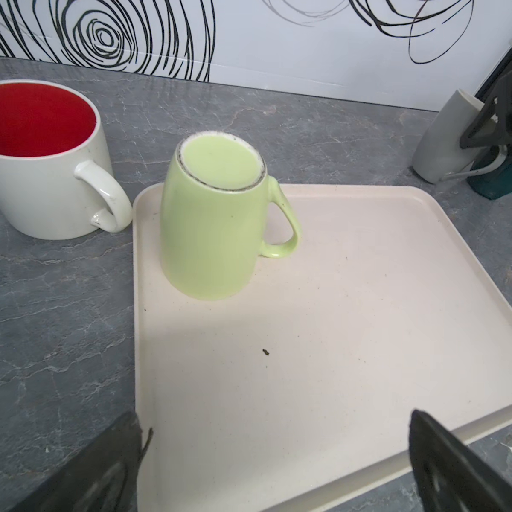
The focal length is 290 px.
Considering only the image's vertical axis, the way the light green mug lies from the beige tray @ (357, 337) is up.
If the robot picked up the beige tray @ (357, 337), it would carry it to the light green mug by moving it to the left in the frame.
